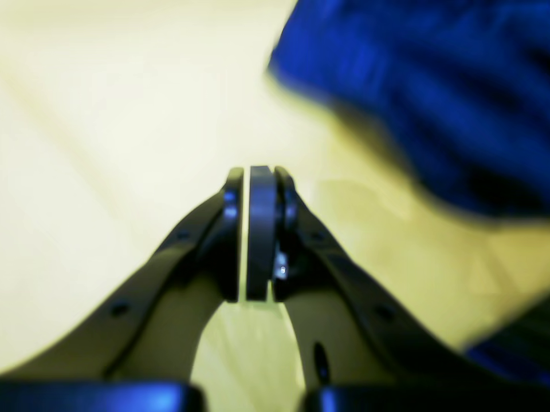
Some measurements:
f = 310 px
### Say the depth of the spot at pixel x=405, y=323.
about 0.062 meters

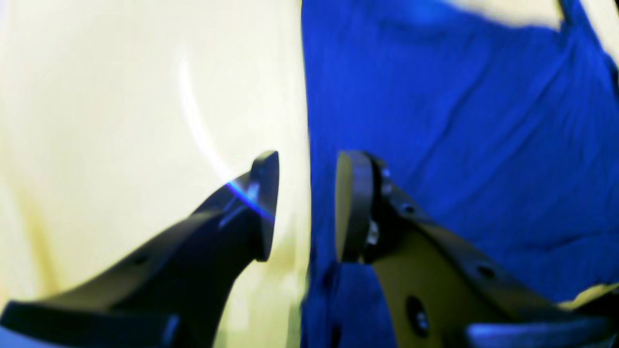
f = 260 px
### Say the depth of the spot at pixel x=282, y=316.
about 0.220 meters

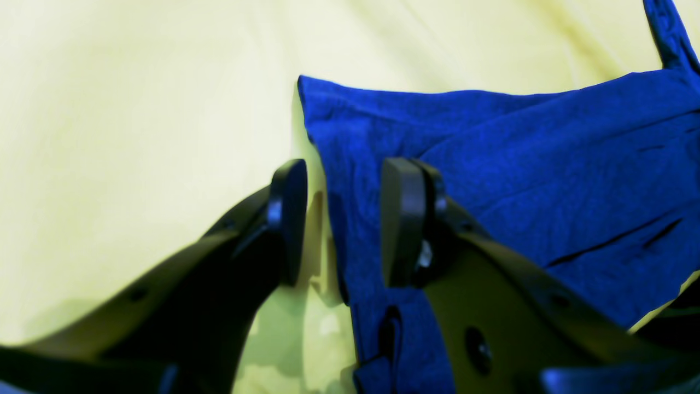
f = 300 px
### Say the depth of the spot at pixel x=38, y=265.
about 0.131 meters

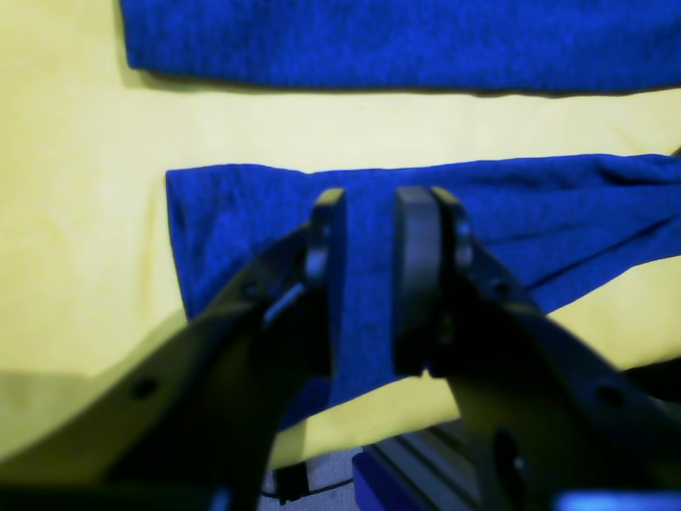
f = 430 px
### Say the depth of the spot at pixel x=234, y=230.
about 0.156 meters

